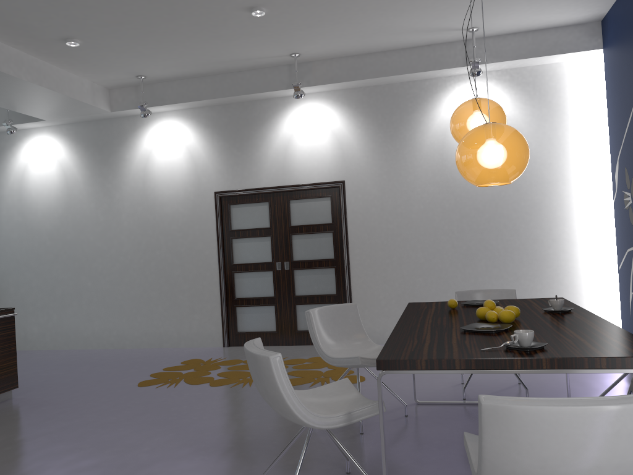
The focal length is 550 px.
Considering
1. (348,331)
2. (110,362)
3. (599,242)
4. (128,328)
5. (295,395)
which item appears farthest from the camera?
(128,328)

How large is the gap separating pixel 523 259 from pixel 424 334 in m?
4.03

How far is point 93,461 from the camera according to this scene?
136 inches

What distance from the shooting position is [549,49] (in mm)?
6041

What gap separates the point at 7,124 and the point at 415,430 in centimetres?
657

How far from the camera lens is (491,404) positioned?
1.58 meters

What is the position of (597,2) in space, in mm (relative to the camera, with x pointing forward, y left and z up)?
(5425, -2780, 2322)

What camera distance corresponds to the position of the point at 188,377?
18.4ft

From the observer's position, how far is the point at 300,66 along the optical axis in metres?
6.69

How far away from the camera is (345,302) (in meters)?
6.89

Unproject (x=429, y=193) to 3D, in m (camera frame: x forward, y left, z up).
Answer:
(6.63, -1.37, 0.53)

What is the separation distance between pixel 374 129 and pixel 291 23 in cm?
182

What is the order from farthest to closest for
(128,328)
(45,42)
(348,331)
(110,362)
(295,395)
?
(128,328), (110,362), (45,42), (348,331), (295,395)

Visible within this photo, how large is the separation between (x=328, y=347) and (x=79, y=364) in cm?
405

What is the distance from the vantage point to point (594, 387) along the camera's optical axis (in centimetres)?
440

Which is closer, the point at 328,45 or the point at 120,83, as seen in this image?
the point at 328,45

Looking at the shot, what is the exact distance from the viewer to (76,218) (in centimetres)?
776

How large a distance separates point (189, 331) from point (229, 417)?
3351 mm

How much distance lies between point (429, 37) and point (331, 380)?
151 inches

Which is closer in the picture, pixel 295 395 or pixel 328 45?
pixel 295 395

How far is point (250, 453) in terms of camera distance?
11.2ft

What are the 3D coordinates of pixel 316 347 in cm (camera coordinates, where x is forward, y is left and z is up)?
(395, 0, -79)

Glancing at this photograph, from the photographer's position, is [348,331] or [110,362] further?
[110,362]
